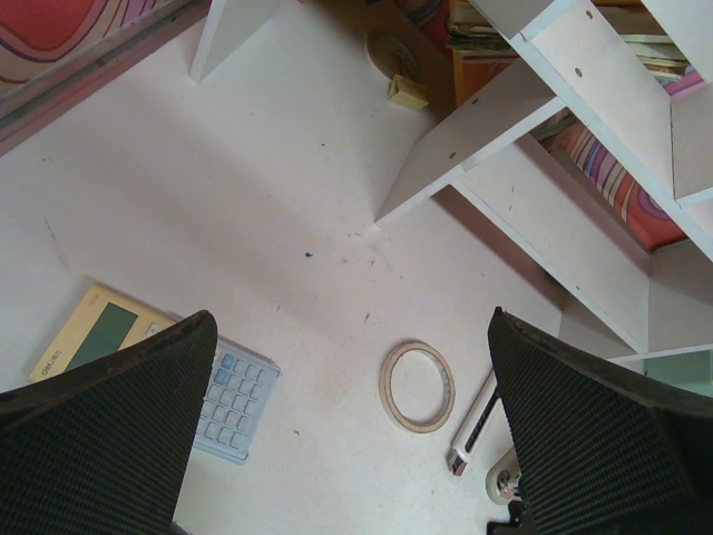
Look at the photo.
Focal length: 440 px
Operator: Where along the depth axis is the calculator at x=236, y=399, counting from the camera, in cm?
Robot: 35.0cm
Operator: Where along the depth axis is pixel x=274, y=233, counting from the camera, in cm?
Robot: 43.1cm
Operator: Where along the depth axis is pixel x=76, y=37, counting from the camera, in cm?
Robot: 41.0cm
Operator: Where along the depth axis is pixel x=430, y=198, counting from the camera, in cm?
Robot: 56.6cm
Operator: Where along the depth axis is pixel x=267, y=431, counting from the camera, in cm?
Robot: 36.7cm
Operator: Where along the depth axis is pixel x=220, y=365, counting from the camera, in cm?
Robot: 35.1cm
